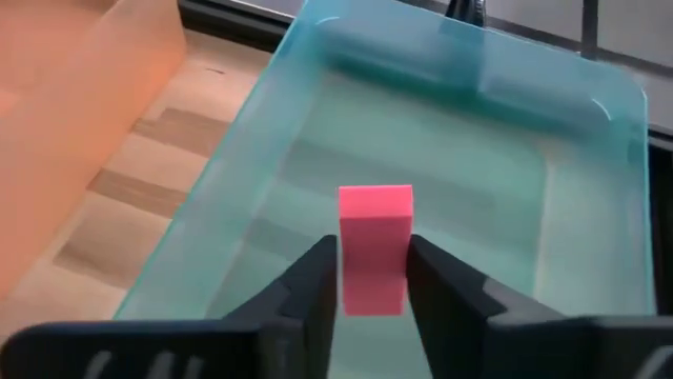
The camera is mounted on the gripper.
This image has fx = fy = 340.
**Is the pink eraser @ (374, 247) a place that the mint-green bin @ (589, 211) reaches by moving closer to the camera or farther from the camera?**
closer

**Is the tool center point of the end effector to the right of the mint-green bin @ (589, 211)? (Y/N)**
N

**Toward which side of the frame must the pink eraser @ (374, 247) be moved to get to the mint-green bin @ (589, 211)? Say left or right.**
right

